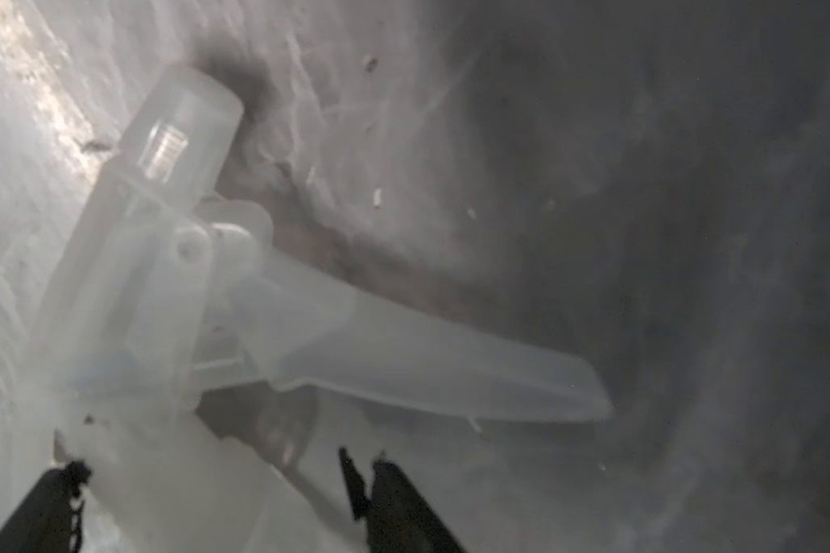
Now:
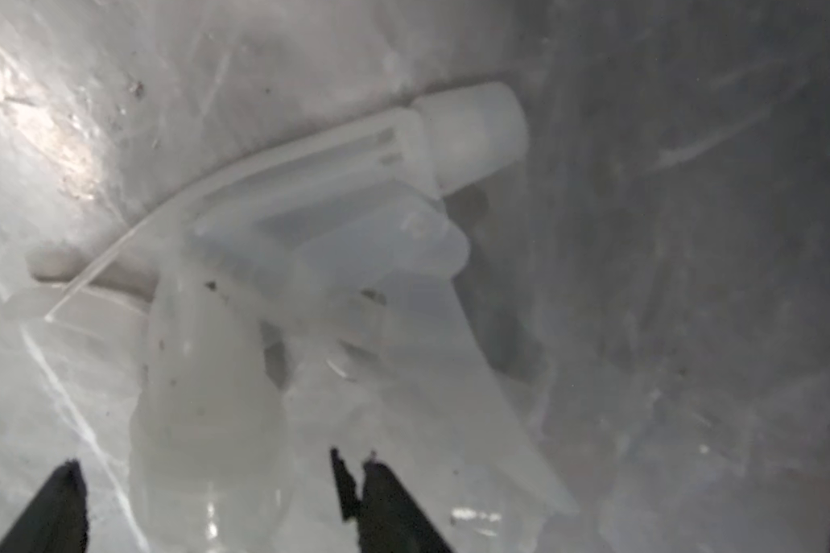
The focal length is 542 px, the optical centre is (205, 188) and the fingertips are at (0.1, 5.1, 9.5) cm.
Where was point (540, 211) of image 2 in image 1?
[739, 303]
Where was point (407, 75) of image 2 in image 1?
[654, 125]
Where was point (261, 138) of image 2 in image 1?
[481, 150]
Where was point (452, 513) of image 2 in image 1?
out of view
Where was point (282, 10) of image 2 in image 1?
[551, 21]
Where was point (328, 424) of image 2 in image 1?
[439, 477]
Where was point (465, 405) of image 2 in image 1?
[591, 494]
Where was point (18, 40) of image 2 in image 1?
out of view
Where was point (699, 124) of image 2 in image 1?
out of view
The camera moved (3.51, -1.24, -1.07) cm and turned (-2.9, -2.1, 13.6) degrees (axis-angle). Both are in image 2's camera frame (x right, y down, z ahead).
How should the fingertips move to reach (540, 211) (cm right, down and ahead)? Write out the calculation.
In image 1: (739, 303)
Lens distortion: small
Corrected for the turn = (739, 303) rotated by (2.9, 2.1, -13.6) degrees = (787, 144)
Shift in x = 787 - 540 = 247 px
Pixels from centre = 787 - 205 = 582 px
Depth = (focal length * move right - pixels from centre * move ahead) / shift = (542 * 3.51 - 582 * (-1.07)) / 247 = (1902.42 - (-622.74)) / 247 = 2525.16 / 247 = 10.2 cm
Right of the camera = (x - centre x) * depth / focal length = (540 - 205) * 10.2 / 542 = 6.3 cm
Down from the camera = (y - centre y) * depth / focal length = (211 - 188) * 10.2 / 542 = 0.4 cm
From the fingertips = (right, down, depth) - fingertips = (6.3, 0.4, 10.2) - (0.1, 5.1, 9.5) = (6.2, -4.7, 0.7) cm
Between the fingers? no
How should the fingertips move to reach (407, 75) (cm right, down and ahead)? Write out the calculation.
In image 1: (654, 125)
Lens distortion: small
Corrected for the turn = (654, 125) rotated by (2.9, 2.1, -13.6) degrees = (662, -16)
Shift in x = 662 - 407 = 255 px
Pixels from centre = 662 - 205 = 457 px
Depth = (focal length * move right - pixels from centre * move ahead) / shift = (542 * 3.51 - 457 * (-1.07)) / 255 = (1902.42 - (-488.99)) / 255 = 2391.41 / 255 = 9.4 cm
Right of the camera ≈ 3.5 cm
Down from the camera ≈ -1.8 cm
From the fingertips = (right, down, depth) - fingertips = (3.5, -1.8, 9.4) - (0.1, 5.1, 9.5) = (3.4, -6.9, -0.1) cm
Between the fingers? no
